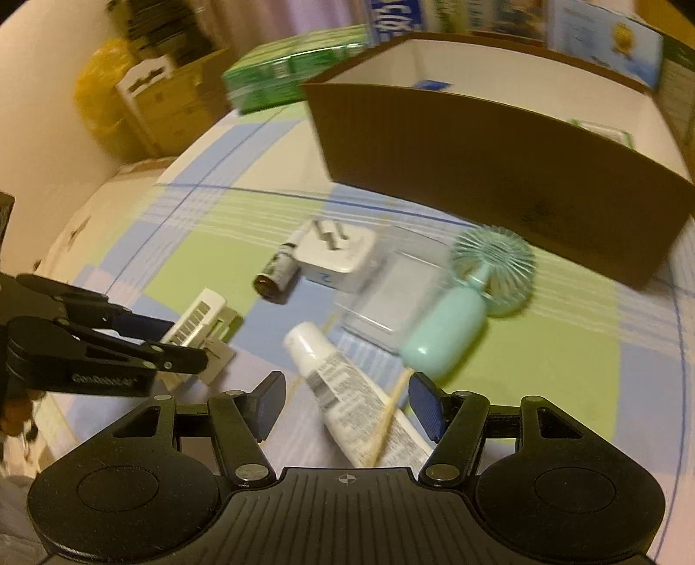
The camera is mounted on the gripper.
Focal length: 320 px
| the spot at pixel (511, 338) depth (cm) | 20.6 |
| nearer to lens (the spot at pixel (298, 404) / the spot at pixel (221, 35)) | spot at pixel (298, 404) |
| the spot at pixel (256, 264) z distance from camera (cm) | 29.4 |
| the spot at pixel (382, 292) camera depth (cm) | 24.7 |
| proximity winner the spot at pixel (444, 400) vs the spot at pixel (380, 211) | spot at pixel (444, 400) |
